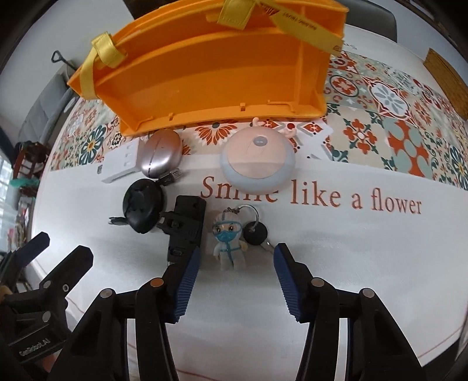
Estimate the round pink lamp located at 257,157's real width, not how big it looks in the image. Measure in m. About 0.068 metres, judging by the image.
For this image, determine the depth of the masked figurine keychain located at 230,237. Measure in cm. The camera is 15.0 centimetres from the masked figurine keychain located at 230,237.
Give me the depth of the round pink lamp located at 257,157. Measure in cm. I'd estimate 15.3 centimetres.
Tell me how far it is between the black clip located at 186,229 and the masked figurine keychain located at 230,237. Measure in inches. That's roughly 1.7 inches.
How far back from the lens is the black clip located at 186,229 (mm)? I'd say 161 millimetres.
